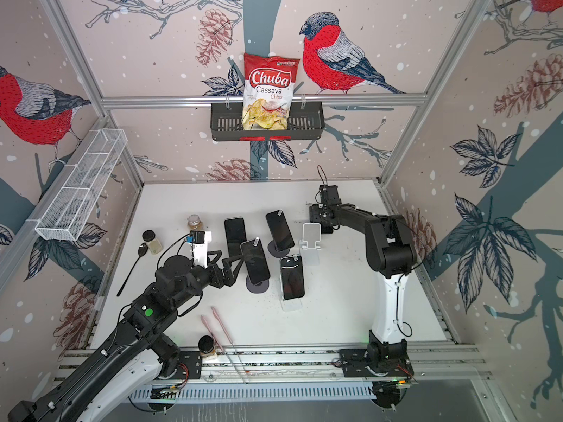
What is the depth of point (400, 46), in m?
0.839
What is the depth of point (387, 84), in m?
0.931
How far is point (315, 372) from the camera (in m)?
0.734
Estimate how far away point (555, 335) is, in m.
0.574
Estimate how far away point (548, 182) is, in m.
0.570
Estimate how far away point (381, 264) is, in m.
0.588
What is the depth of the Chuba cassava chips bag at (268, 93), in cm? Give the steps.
Edge pixels: (243, 91), (292, 95)
Real size ≈ 16.7 cm
Apparent size = sqrt((292 - 243)^2 + (95 - 91)^2) = 49 px
Focal length ≈ 260 px
Distance from the camera = focal length * real size / apparent size = 260 * 16.7 / 49 = 88.6 cm
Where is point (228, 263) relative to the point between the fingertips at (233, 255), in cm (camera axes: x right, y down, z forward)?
-0.7, -0.1, -10.1
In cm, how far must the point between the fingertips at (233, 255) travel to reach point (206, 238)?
11.4
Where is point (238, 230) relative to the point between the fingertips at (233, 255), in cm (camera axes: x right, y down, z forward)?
0.8, -4.9, 18.3
